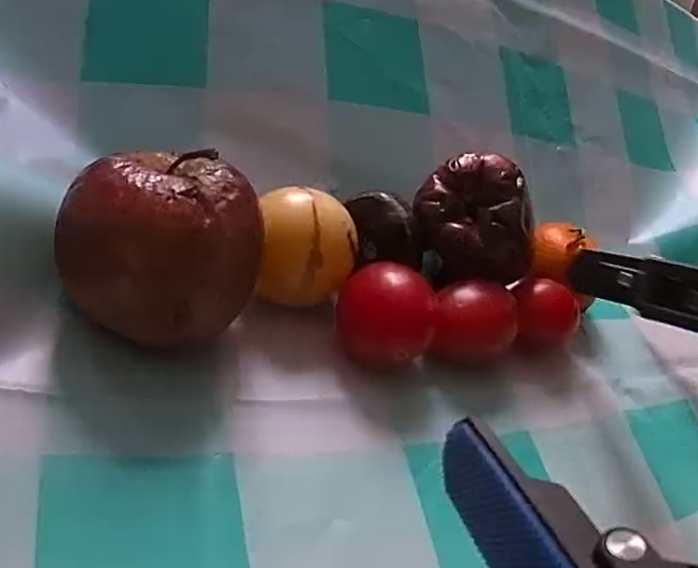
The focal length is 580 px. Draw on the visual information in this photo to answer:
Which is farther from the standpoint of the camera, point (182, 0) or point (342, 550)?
point (182, 0)

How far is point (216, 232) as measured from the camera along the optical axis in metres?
0.158

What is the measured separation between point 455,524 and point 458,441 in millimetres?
73

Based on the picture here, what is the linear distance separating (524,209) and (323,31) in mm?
130

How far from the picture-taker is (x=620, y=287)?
200mm

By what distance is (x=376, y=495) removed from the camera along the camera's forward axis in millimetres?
170

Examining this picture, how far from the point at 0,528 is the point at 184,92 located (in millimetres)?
189

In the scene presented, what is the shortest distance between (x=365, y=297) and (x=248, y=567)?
96 millimetres

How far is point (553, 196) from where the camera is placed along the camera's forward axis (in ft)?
1.038

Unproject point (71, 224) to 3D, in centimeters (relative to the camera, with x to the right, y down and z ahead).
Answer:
(-8.1, -1.8, 15.5)

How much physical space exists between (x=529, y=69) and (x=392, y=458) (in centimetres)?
25.1

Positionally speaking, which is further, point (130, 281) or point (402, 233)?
point (402, 233)

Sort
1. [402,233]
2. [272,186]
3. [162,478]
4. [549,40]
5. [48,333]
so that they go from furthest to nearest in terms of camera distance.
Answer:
[549,40] > [272,186] > [402,233] > [48,333] > [162,478]

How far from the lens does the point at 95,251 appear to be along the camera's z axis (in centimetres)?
15.3

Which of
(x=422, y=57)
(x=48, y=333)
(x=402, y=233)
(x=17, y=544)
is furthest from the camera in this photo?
(x=422, y=57)

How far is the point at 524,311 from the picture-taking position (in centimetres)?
22.9

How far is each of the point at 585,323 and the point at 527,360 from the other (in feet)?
0.182

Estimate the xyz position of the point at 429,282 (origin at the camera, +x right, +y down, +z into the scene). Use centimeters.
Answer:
(3.2, 0.0, 22.7)

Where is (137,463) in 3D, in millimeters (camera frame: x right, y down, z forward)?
(-58, 52, 151)

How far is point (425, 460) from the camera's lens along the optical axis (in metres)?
0.185

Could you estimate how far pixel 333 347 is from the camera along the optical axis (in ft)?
0.693

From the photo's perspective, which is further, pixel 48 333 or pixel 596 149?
pixel 596 149

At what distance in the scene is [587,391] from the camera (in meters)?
0.236
